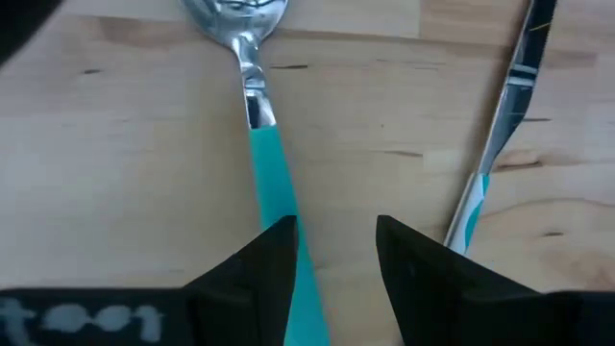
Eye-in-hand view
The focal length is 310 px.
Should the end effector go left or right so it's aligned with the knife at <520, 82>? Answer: right
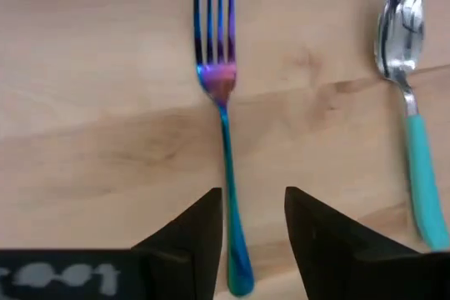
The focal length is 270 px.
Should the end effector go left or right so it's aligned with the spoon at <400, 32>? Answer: right
